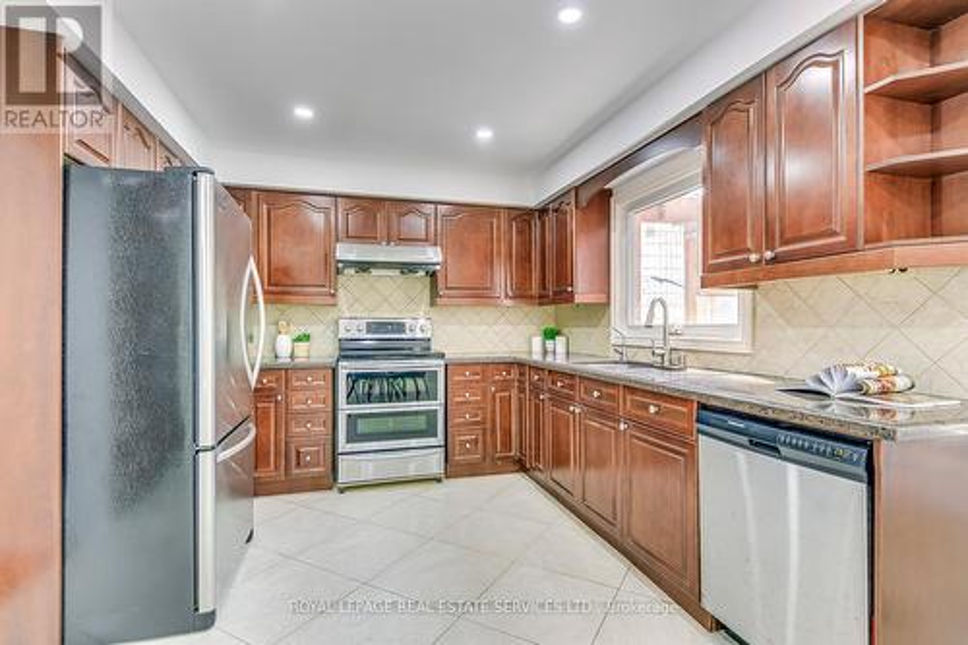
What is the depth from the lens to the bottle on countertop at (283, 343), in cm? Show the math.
Edge pixels: (283, 320), (283, 361)
Actual size across the line of sight ≈ 33.2 cm
Size in pixels = 361 - 320 = 41 px
Focal length ≈ 480 px
Depth = focal length × actual size / size in pixels = 480 × 33.2 / 41 = 388.7 cm
